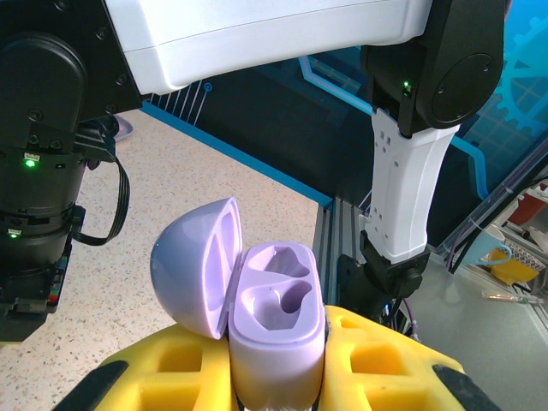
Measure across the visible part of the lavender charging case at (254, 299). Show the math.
Physical span ≈ 4.5 cm
Opposite edges: (184, 215), (320, 380)
Span in pixels = sqrt((320 - 184)^2 + (380 - 215)^2) = 214 px
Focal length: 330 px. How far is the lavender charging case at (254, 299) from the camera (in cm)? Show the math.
Distance from the camera = focal length * physical span / span in pixels = 330 * 4.5 / 214 = 6.9 cm
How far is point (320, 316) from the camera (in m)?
0.068
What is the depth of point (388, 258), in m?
0.407
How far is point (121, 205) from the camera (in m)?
0.236
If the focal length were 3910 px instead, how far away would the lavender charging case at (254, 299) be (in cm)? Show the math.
Distance from the camera = focal length * physical span / span in pixels = 3910 * 4.5 / 214 = 82.2 cm
